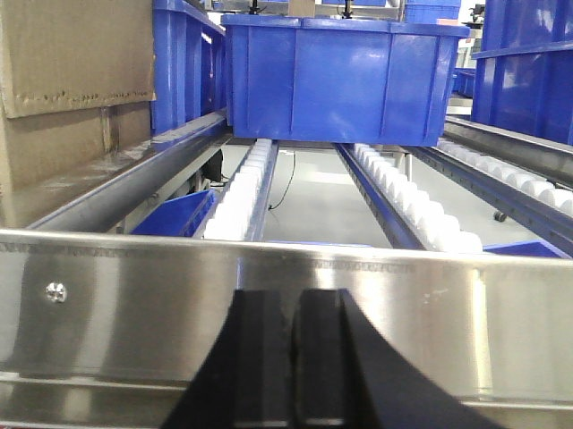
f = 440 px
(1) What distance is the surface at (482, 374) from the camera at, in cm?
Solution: 20.7
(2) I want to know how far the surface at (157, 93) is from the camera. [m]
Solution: 0.548
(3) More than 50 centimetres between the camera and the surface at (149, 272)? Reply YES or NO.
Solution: NO
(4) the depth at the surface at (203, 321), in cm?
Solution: 20.3
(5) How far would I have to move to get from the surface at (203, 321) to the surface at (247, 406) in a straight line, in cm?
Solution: 13.8
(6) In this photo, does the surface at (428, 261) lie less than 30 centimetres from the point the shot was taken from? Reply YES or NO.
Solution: YES
